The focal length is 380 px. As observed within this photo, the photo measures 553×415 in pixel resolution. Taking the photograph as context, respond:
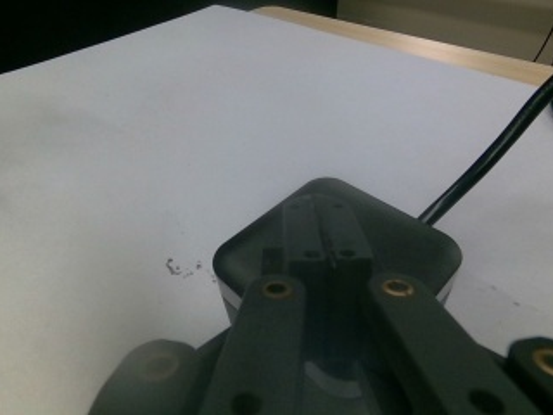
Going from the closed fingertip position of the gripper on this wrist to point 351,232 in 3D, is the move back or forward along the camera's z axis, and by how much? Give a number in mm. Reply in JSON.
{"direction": "back", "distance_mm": 24}

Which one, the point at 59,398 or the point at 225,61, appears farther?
the point at 225,61

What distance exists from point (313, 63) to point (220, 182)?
186 millimetres

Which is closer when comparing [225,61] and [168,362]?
[168,362]

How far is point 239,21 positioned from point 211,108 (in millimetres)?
218

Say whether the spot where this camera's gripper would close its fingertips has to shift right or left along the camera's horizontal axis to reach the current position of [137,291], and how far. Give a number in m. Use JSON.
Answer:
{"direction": "left", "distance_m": 0.076}

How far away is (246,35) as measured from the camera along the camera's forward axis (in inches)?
16.81

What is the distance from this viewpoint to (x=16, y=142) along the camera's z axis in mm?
291

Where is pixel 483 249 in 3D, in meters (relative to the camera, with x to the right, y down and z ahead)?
(0.101, 0.021, 0.181)

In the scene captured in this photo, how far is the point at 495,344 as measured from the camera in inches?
5.79

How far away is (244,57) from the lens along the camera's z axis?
0.380 m

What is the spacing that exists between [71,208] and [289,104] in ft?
0.573

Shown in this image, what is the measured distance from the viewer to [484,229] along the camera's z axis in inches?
7.52

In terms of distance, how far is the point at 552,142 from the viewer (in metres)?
0.240

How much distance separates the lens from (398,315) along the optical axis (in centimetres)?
6.1

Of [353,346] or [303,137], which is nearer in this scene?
[353,346]

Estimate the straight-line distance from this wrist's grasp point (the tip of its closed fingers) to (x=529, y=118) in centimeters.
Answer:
11.7

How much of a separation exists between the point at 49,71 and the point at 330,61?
292 mm

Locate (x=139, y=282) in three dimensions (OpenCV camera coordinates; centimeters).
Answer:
(-6.7, 3.7, 18.3)

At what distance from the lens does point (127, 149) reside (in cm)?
27.2

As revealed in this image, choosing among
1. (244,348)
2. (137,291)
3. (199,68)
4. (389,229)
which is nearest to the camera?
(244,348)

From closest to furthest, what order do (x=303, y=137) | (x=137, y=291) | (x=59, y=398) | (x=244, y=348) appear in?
1. (x=244, y=348)
2. (x=59, y=398)
3. (x=137, y=291)
4. (x=303, y=137)

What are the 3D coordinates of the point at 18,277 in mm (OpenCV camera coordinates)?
(-131, 36, 191)

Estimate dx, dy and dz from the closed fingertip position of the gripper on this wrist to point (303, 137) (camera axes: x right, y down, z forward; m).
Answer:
(0.009, -0.056, 0.153)

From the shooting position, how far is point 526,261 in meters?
0.174

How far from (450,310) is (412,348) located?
0.121 m
